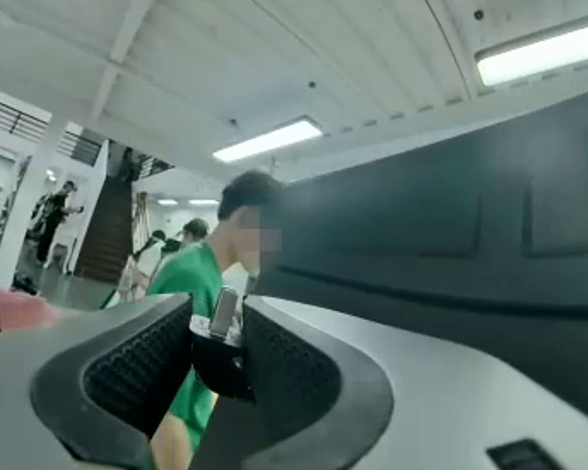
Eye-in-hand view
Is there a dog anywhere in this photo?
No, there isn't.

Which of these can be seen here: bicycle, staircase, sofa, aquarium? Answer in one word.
Staircase

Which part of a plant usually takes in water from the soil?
The roots

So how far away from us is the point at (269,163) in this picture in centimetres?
294.0 centimetres

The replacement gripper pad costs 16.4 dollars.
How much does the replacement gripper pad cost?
The replacement gripper pad costs 16.4 dollars.

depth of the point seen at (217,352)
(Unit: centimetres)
10.6 centimetres

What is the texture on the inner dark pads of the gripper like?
The dark pads have a bumpy, textured surface.

